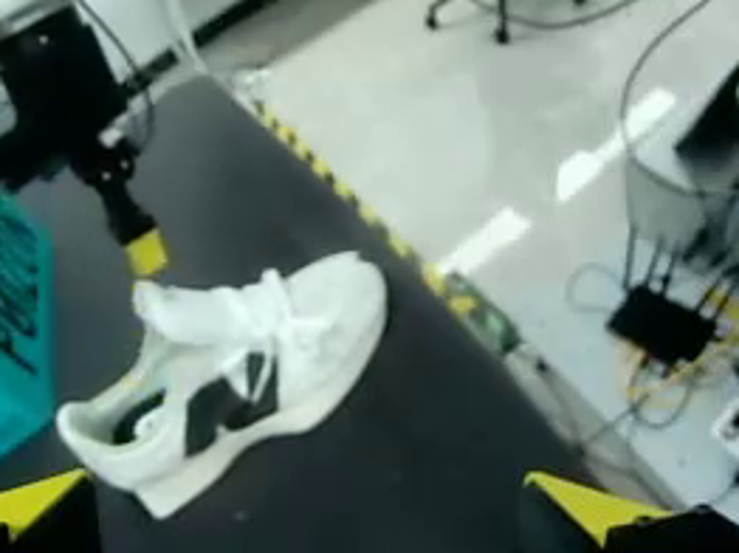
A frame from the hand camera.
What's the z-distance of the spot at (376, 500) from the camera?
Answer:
41.3 cm
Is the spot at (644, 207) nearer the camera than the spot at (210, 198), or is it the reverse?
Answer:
The spot at (210, 198)
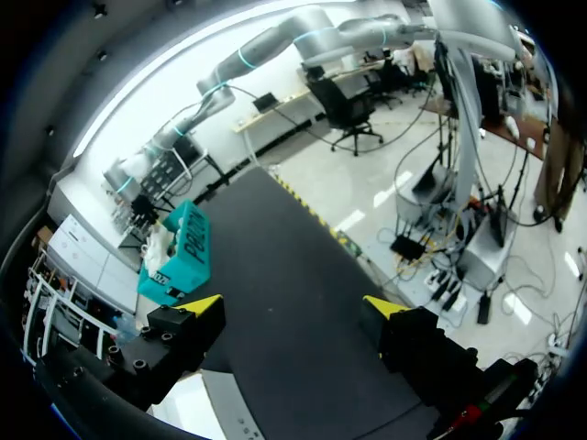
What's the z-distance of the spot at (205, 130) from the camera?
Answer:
263.4 cm
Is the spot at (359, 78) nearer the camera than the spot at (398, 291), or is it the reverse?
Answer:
The spot at (398, 291)
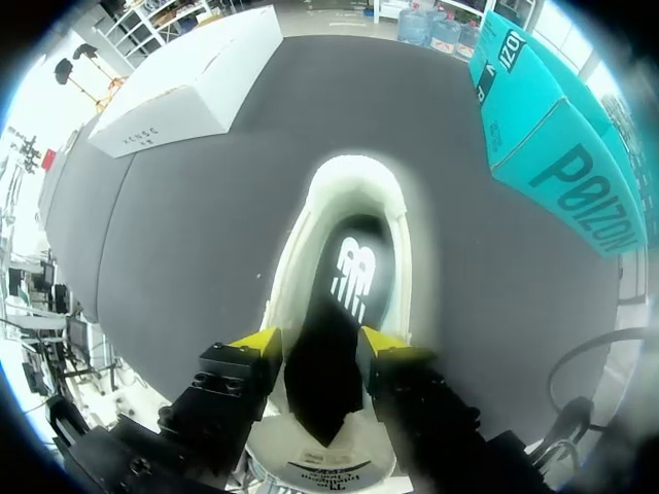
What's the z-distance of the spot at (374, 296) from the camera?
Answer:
14.9 cm
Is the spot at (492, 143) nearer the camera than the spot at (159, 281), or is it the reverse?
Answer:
The spot at (492, 143)
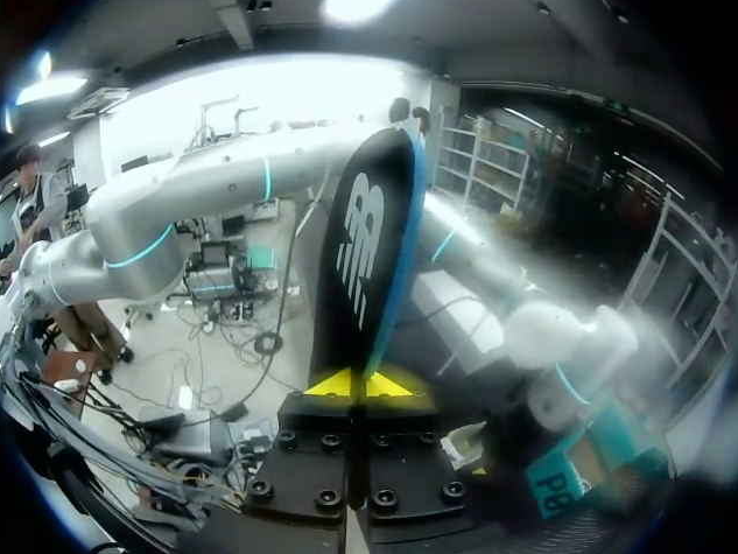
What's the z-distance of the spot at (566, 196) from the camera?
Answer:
302.1 cm
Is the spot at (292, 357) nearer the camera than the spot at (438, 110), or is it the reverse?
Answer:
The spot at (292, 357)
